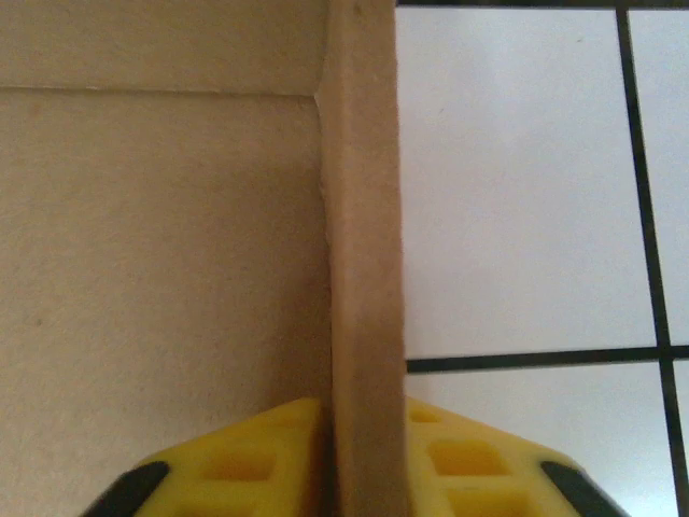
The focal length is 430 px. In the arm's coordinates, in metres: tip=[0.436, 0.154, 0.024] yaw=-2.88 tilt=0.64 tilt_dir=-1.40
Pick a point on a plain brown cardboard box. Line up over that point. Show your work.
Plain brown cardboard box: pixel (168, 140)
Spot straight below the gripper: (353, 420)
Gap right in the image ≈ -0.043 m
Gap up in the image ≈ 0.065 m
Image right, in the arm's axes = (cos(yaw), sin(yaw)) = (cos(-2.88), sin(-2.88)) = (-0.966, -0.259)
Image up, in the arm's axes = (-sin(yaw), cos(yaw)) = (0.259, -0.966)
Move = gap right * image right + gap up * image up = -0.043 * (-0.966, -0.259) + 0.065 * (0.259, -0.966) = (0.058, -0.052) m
New position = tip + move = (0.436, 0.154) + (0.058, -0.052) = (0.494, 0.102) m
Distance to move = sqrt(0.058^2 + (-0.052)^2) = 0.078 m
Lined up before the move (within 0.02 m)? 0.078 >= 0.02, so no
